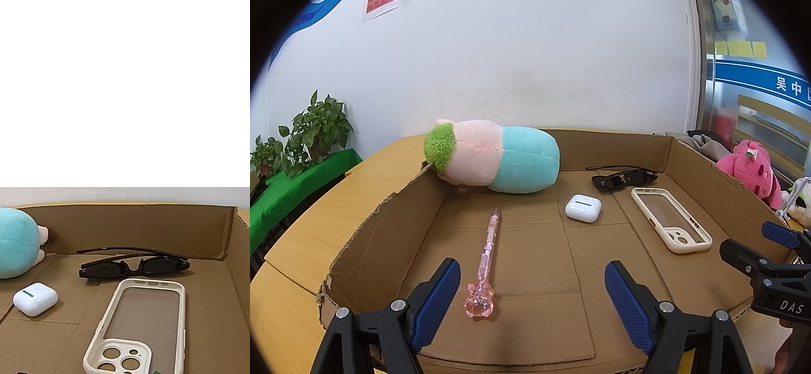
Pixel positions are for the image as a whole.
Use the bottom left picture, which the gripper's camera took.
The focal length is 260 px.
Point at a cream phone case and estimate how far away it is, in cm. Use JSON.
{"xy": [140, 333], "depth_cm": 21.7}
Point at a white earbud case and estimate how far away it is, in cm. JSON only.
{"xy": [34, 299], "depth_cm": 23.5}
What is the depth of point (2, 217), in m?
0.269
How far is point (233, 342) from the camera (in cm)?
20.8
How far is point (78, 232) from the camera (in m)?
0.325
